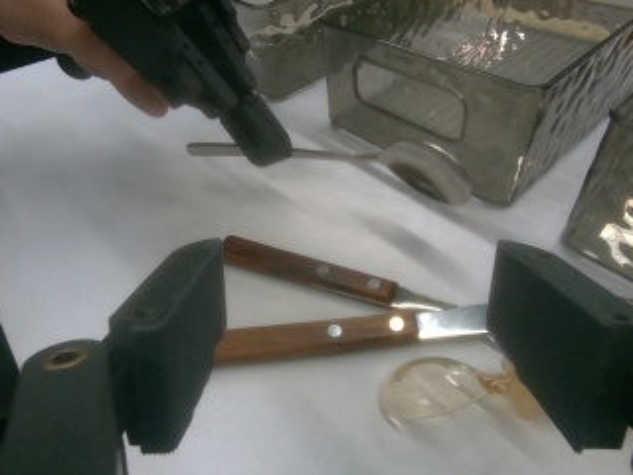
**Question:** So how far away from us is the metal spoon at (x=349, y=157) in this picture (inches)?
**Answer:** around 11.4 in

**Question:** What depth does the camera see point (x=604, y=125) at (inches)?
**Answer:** around 11.8 in

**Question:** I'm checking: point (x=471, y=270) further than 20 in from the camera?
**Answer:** no

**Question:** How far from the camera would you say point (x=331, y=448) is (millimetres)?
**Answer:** around 167 mm

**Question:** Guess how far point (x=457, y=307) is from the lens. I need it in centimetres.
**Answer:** around 19.7 cm

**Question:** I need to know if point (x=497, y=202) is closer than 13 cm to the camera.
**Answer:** no

